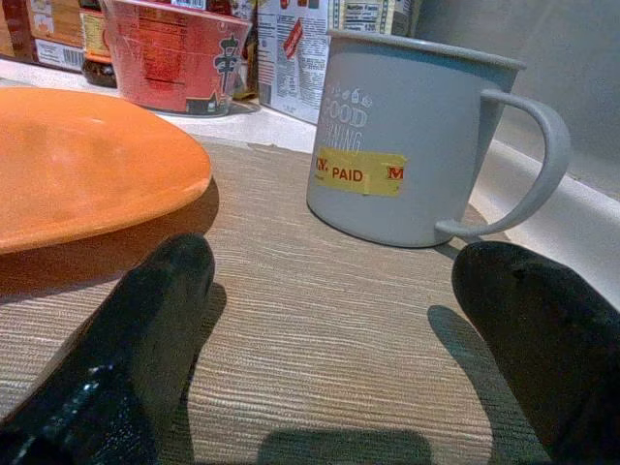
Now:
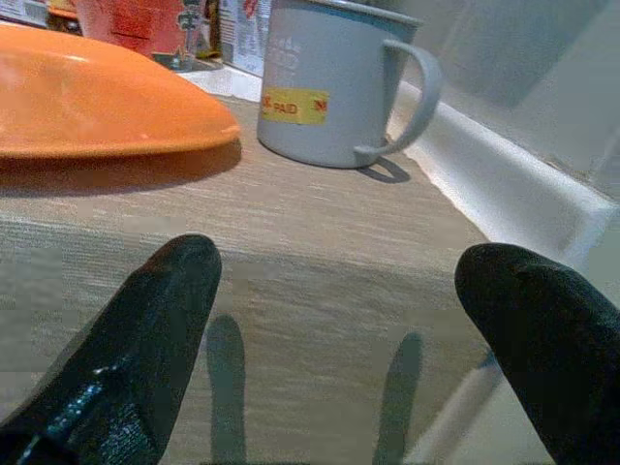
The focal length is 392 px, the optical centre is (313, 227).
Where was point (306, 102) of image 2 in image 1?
[376, 168]
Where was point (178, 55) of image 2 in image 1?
[214, 99]
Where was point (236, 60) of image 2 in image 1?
[274, 101]
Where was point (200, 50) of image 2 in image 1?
[236, 92]
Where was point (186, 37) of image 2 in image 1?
[223, 80]
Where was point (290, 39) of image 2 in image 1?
[357, 90]
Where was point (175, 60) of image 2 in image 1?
[211, 105]
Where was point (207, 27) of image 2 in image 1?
[245, 68]
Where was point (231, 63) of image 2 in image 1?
[268, 104]
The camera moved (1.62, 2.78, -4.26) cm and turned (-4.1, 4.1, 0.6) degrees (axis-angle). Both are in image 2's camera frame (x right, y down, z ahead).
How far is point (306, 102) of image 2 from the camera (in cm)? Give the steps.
Match in image 1: (376, 168)
Lens distortion: small
Corrected for the turn = (376, 168) rotated by (4.1, -4.1, -0.6) degrees = (347, 139)
Shift in x = 347 - 306 = 41 px
Pixels from centre = 347 - 313 = 34 px
Depth = (focal length × move right - pixels from centre × move ahead) / shift = (392 × 1.62 - 34 × (-4.26)) / 41 = (635.04 - (-144.84)) / 41 = 779.88 / 41 = 19.0 cm
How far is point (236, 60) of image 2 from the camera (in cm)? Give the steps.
Match in image 1: (274, 101)
Lens distortion: small
Corrected for the turn = (274, 101) rotated by (4.1, -4.1, -0.6) degrees = (242, 68)
Shift in y = 68 - 60 = 8 px, too small to triangulate
Estimated depth ≈ 42.8 cm
